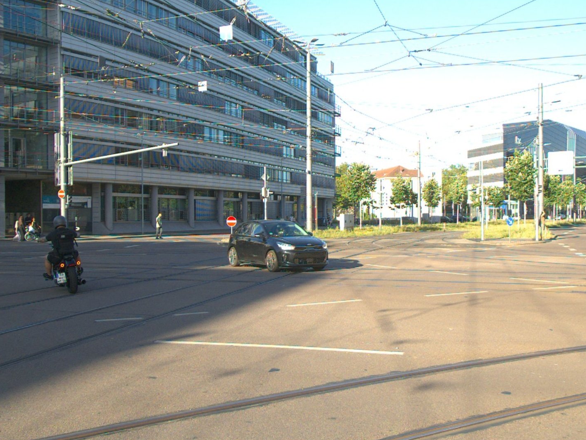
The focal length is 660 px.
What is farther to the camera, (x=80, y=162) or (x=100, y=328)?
(x=80, y=162)

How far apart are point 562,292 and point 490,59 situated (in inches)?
294

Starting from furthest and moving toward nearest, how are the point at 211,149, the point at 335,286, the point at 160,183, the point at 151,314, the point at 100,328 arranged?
1. the point at 211,149
2. the point at 160,183
3. the point at 335,286
4. the point at 151,314
5. the point at 100,328

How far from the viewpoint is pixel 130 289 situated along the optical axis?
572 inches

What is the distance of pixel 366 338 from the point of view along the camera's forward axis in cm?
838

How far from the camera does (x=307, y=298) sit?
41.2 feet

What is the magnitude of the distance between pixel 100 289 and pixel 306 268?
6929 mm

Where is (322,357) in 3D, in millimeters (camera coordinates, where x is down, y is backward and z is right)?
(1410, -7163, 310)

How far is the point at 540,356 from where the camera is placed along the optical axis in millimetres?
7186

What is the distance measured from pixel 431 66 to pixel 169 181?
48.0 meters

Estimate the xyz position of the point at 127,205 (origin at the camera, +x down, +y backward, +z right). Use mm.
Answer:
(-1368, -67562, -16814)

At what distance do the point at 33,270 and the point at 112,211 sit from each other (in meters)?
37.6

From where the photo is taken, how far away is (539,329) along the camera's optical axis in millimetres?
8889

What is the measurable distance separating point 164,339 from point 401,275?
9731mm

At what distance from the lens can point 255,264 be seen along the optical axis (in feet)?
71.1

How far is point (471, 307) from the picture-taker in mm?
10973

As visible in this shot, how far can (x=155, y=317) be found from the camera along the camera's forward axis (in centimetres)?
1047

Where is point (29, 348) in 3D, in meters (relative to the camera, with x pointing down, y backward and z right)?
(1.48, -8.05, -3.19)

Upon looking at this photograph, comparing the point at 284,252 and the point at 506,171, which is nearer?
the point at 284,252

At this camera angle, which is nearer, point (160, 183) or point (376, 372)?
point (376, 372)

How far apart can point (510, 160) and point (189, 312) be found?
1925 inches

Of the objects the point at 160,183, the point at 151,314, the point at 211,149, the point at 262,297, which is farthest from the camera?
the point at 211,149

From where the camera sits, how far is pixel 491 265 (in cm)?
1989
